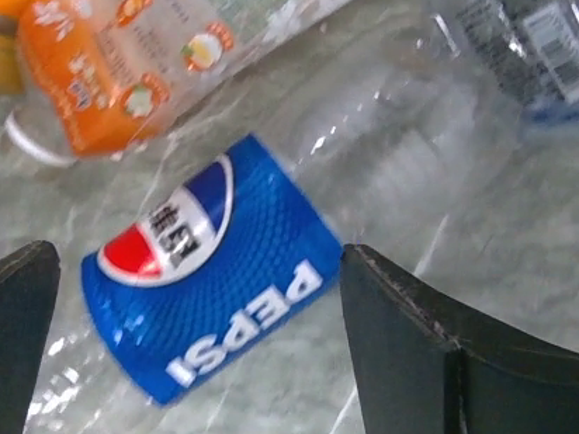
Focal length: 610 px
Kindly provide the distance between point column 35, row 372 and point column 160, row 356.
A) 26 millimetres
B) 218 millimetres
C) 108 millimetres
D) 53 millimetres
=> D)
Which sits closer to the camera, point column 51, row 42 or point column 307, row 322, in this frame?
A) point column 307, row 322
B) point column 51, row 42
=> B)
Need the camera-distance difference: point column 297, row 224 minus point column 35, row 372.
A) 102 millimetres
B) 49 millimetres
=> B)
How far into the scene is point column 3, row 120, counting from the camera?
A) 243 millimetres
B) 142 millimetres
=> A)
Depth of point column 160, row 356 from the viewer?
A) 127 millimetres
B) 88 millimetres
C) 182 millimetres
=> C)
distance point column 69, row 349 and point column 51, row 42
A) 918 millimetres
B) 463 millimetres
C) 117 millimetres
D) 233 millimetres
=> C)
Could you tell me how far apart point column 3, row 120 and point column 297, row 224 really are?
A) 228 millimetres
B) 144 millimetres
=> B)
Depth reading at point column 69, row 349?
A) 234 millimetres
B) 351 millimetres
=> A)
